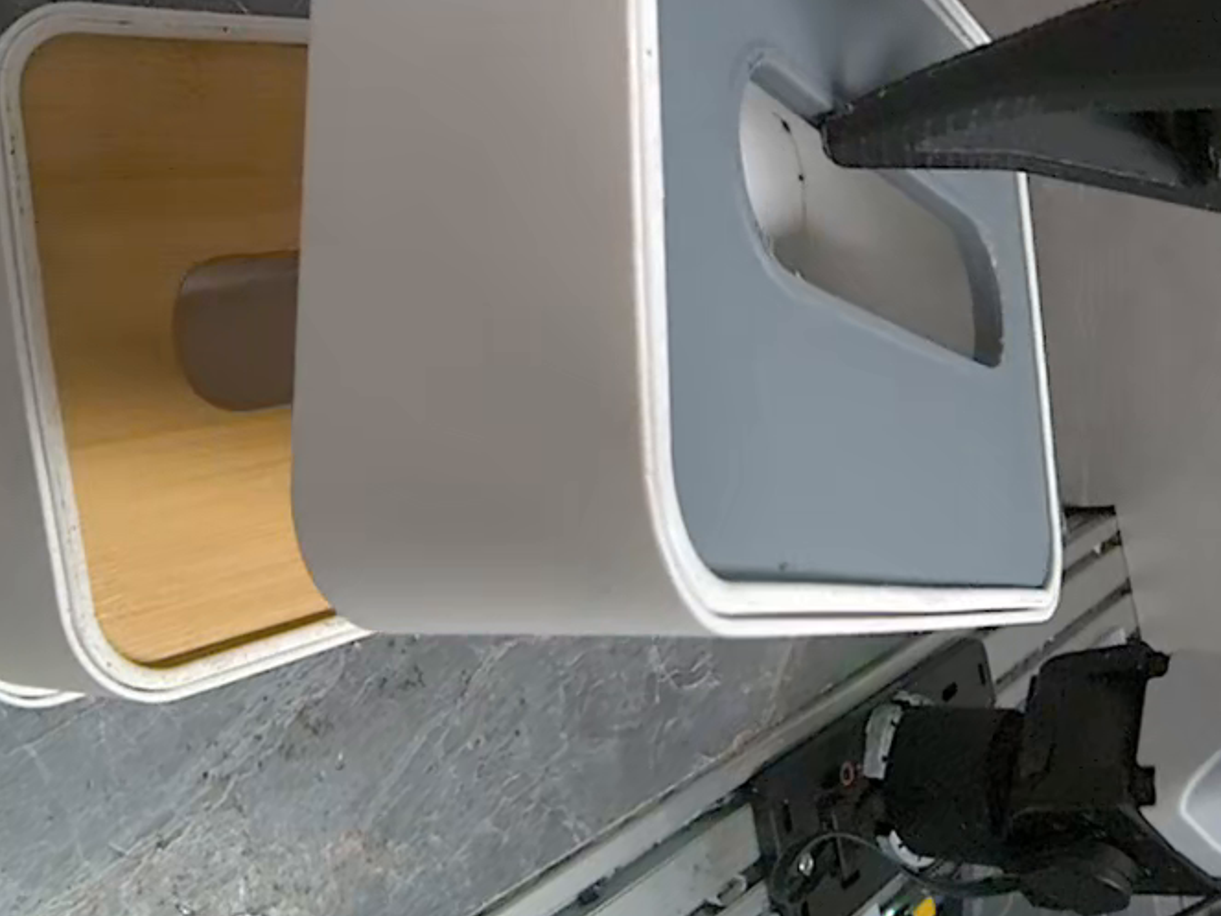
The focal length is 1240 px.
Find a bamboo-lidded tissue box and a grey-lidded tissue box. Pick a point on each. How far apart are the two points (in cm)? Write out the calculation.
Bamboo-lidded tissue box: at (157, 314), depth ≈ 23.6 cm
Grey-lidded tissue box: at (498, 199), depth ≈ 13.9 cm
Difference in the image plane ≈ 7.4 cm
Depth difference = 23.6 − 13.9 = 9.7 cm
Total distance = √(difference in the image plane² + depth difference²) = √(7.4² + 9.7²) = 12.2 cm
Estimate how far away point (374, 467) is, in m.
0.147
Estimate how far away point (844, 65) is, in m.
0.197
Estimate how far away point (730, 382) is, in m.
0.148
